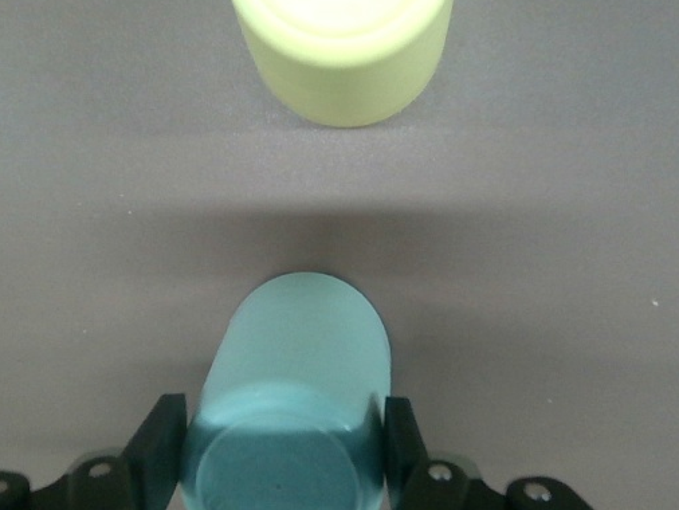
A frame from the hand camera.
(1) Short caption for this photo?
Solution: Gripper and two plastic cups
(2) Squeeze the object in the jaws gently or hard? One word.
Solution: Gently
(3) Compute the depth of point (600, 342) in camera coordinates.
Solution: Approx. 21.5 cm
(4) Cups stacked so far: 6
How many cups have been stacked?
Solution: 6 cups
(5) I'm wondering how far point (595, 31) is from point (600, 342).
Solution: Approx. 12.2 cm
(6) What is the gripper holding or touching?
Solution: The gripper's black jaws are on either side of a light blue cup.
